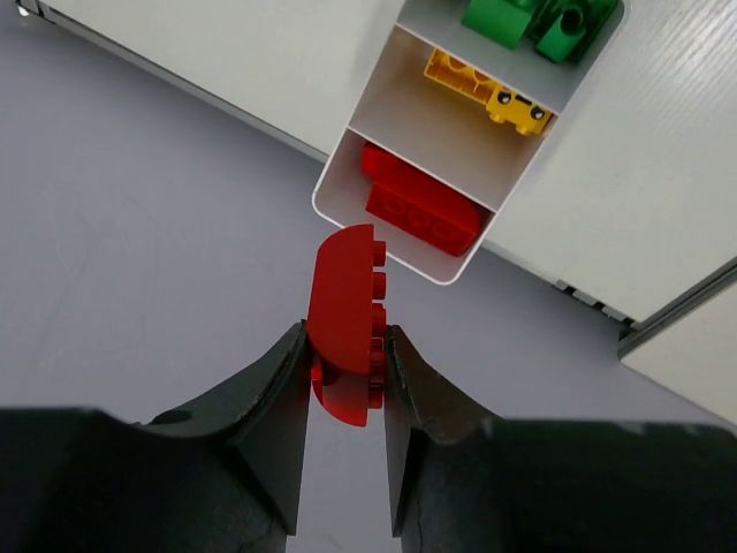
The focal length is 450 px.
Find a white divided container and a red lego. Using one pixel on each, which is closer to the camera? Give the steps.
White divided container: at (443, 133), depth ~ 26.0 cm
Red lego: at (347, 325), depth ~ 13.2 cm
Compare the depths: 13.2 < 26.0
Answer: red lego
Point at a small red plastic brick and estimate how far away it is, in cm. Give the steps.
Location: (408, 198)
Opposite edges: (375, 180), (477, 235)
Apparent size = sqrt((477 - 375)**2 + (235 - 180)**2) = 116 px
Actual size ~ 6.3 cm
Depth = focal length * actual size / apparent size = 450 * 6.3 / 116 = 24.4 cm
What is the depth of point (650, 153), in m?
0.29
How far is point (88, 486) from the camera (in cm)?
3.4
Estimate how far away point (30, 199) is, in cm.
36.7
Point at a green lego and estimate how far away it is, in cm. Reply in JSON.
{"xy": [502, 22], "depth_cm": 22.8}
